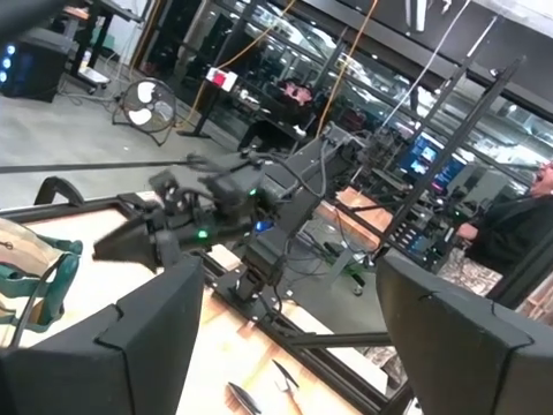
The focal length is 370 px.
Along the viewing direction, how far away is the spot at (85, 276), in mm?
649mm
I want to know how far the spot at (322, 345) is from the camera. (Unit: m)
0.767m
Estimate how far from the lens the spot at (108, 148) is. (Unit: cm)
330.0cm
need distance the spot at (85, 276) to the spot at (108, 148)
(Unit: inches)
117.1in
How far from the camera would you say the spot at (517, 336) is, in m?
0.063m
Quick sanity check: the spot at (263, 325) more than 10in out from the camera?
yes
